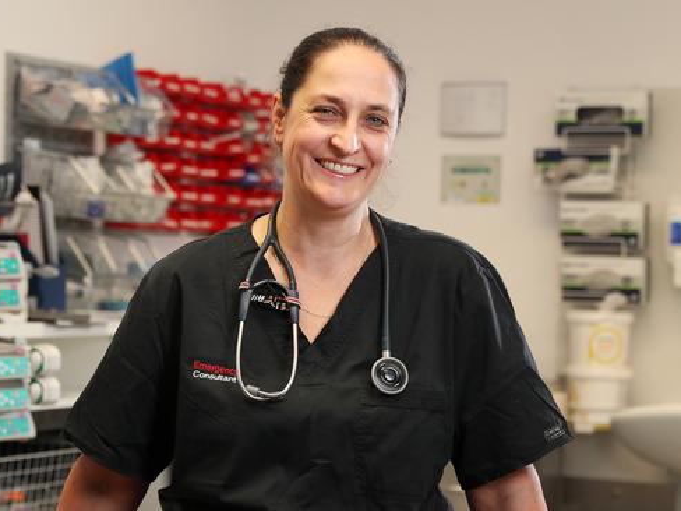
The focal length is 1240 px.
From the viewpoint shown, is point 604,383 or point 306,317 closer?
point 306,317

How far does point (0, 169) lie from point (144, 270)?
38.8 inches

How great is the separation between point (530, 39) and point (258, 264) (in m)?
4.05

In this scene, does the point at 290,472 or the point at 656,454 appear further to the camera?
the point at 656,454

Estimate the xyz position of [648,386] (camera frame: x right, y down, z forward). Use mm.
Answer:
(1326, 562, 5337)

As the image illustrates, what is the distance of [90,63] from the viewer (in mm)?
5028

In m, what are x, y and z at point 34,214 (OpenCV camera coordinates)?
(-1.05, -0.14, 4.27)

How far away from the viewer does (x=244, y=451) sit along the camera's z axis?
62.0 inches

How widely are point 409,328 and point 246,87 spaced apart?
13.5 feet

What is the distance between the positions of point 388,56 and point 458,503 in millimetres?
3271

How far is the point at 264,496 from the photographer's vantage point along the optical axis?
1564 millimetres

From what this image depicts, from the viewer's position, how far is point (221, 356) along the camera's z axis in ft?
5.35

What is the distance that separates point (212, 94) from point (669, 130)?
1.97 meters

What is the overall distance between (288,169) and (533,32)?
4.05 meters

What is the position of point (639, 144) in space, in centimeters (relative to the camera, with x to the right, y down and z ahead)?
(129, -48, 535)

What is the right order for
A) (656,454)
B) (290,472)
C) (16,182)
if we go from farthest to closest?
1. (656,454)
2. (16,182)
3. (290,472)

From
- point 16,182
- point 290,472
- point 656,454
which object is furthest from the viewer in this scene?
point 656,454

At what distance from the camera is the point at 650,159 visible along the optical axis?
5.34 m

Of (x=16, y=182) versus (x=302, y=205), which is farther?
(x=16, y=182)

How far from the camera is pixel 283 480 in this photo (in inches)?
61.7

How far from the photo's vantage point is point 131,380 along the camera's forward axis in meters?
1.67

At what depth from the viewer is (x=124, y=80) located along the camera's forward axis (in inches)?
193

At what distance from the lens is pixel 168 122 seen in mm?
5154
